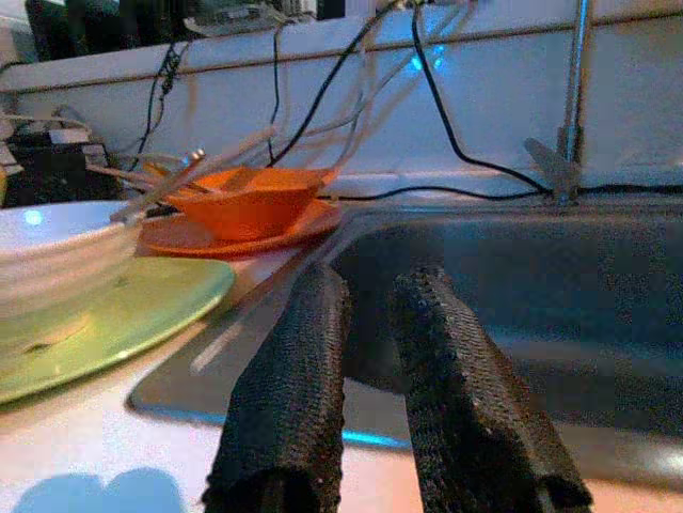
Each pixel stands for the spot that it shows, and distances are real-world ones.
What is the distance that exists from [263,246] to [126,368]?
0.19 metres

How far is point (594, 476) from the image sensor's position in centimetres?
13.5

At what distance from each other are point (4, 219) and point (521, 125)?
50.7 centimetres

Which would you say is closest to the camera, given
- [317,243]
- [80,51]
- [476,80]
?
[317,243]

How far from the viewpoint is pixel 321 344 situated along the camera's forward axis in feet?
0.23

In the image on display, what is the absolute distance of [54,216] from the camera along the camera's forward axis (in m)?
0.32

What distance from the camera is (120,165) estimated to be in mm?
698

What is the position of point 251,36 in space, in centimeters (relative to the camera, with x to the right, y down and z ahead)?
(-11.4, -27.8, 55.8)

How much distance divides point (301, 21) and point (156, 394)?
1.663 ft

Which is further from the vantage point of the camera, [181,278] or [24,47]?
[24,47]

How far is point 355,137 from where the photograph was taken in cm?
56.3

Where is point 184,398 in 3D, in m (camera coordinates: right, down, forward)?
(-0.070, 0.067, 0.194)

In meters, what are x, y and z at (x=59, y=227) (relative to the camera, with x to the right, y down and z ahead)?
(-0.208, -0.017, 0.318)

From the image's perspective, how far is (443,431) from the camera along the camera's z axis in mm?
65

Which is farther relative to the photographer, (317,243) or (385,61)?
(385,61)

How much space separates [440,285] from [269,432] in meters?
0.05

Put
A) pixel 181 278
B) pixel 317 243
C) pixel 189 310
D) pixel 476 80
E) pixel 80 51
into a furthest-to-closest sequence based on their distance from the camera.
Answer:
pixel 80 51 > pixel 476 80 > pixel 317 243 > pixel 181 278 > pixel 189 310

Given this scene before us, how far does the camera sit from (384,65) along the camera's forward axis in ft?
1.70

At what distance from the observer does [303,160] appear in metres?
0.59

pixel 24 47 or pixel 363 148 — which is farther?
pixel 24 47

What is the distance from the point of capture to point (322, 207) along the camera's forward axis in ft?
1.60

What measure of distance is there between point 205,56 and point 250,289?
412 millimetres

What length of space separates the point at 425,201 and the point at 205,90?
0.34 m
